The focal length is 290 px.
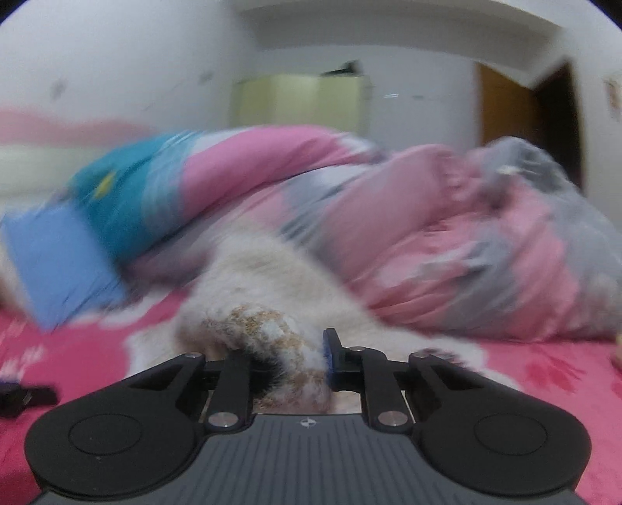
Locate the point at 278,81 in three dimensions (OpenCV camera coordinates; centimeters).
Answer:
(-23.9, -144.1, 194.6)

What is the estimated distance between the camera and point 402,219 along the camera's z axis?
523 mm

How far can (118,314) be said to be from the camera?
18.37 inches

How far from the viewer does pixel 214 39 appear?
1.641 m

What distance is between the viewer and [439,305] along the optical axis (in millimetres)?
437

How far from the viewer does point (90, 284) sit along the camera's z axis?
47.9 cm

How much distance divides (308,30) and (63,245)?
2826 millimetres

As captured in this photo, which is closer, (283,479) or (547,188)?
(283,479)

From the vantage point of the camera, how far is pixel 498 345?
41.8 centimetres

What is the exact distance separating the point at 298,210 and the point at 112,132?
125.4cm

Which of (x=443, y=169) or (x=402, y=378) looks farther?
(x=443, y=169)

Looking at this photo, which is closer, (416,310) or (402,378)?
(402,378)

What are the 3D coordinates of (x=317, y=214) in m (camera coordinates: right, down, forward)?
(0.014, -0.094, 0.523)

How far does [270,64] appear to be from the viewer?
2334 millimetres

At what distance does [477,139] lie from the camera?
6.485 feet

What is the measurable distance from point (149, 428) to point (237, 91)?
259.5 cm

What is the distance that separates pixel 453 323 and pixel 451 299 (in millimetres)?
40

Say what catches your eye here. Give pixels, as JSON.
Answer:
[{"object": "knit sweater", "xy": [257, 330]}]
